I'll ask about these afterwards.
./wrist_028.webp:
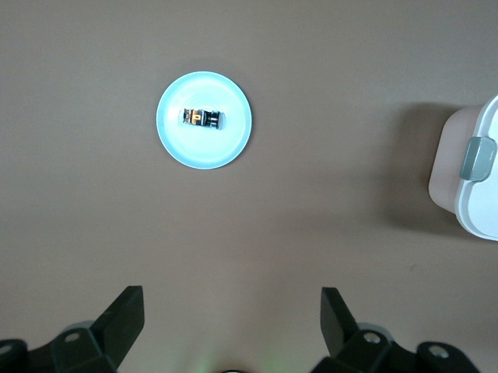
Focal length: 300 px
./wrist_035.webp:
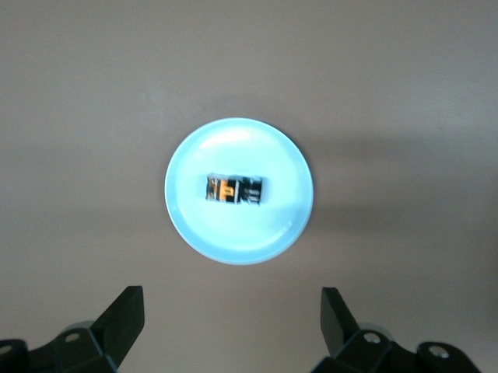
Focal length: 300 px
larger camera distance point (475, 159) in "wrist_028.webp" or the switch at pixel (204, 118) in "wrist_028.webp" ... The switch at pixel (204, 118) in "wrist_028.webp"
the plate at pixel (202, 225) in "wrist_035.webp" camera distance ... 40 cm
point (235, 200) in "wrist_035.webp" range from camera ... 36 cm
